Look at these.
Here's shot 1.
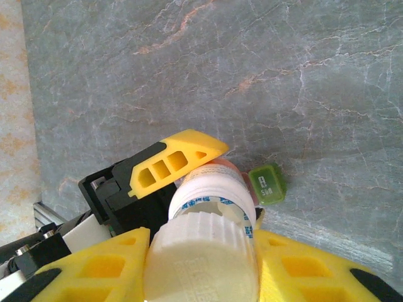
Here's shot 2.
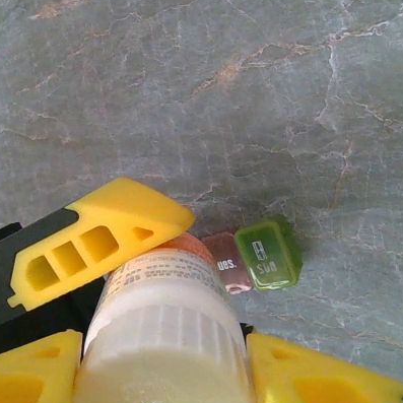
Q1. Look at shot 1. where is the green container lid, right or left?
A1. right

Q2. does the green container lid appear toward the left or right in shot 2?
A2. right

